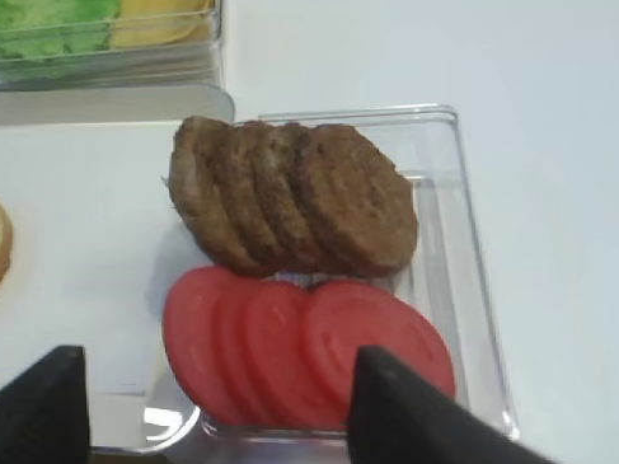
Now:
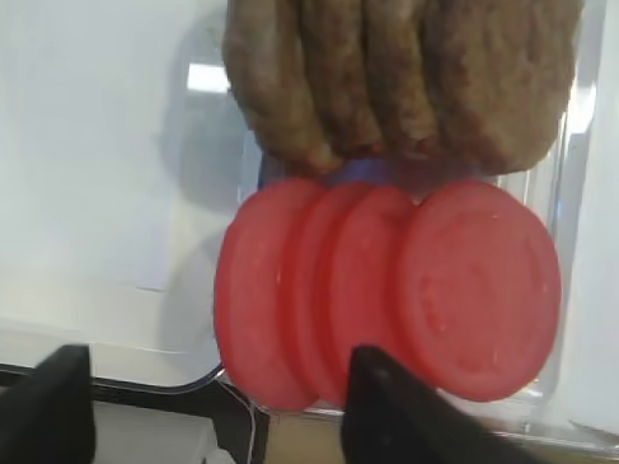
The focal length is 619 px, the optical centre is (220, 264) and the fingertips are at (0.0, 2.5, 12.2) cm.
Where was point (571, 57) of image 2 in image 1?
[412, 213]
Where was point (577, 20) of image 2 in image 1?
[411, 195]
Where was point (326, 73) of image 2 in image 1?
[232, 199]
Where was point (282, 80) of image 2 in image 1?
[203, 195]
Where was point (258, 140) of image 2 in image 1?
[195, 239]
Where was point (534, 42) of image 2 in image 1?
[376, 197]
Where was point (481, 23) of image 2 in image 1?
[321, 169]
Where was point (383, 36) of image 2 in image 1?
[263, 178]
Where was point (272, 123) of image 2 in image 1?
[199, 221]
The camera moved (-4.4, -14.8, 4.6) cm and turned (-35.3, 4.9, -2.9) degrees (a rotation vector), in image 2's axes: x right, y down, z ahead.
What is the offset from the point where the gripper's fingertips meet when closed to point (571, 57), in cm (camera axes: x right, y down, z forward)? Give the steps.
In image 1: (412, 213)
Lens distortion: small
Corrected for the turn = (412, 213) rotated by (35.3, -4.9, 2.9) degrees = (414, -234)
Parallax in y = -234 - 57 = -291 px
Pixels from centre = -234 - 264 = -498 px
Depth = (focal length * move down - pixels from centre * move ahead) / parallax = (619 * (-14.8) - (-498) * 4.6) / (-291) = (-9161.2 - (-2290.8)) / (-291) = -6870.4 / (-291) = 23.6 cm
Right of the camera ~ 13.2 cm
Down from the camera ~ -7.8 cm
Offset = (right, down, depth) - fingertips = (13.2, -7.8, 23.6) - (0.0, 2.5, 12.2) = (13.2, -10.3, 11.4) cm
Is that point where the fingertips would close? no
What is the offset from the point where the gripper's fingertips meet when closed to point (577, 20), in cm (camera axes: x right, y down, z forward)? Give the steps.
In image 1: (411, 195)
Lens distortion: small
Corrected for the turn = (411, 195) rotated by (35.3, -4.9, 2.9) degrees = (419, -264)
Parallax in y = -264 - 20 = -284 px
Pixels from centre = -264 - 264 = -528 px
Depth = (focal length * move down - pixels from centre * move ahead) / parallax = (619 * (-14.8) - (-528) * 4.6) / (-284) = (-9161.2 - (-2428.8)) / (-284) = -6732.4 / (-284) = 23.7 cm
Right of the camera ~ 13.5 cm
Down from the camera ~ -9.2 cm
Offset = (right, down, depth) - fingertips = (13.5, -9.2, 23.7) - (0.0, 2.5, 12.2) = (13.5, -11.7, 11.5) cm
Is that point where the fingertips would close? no
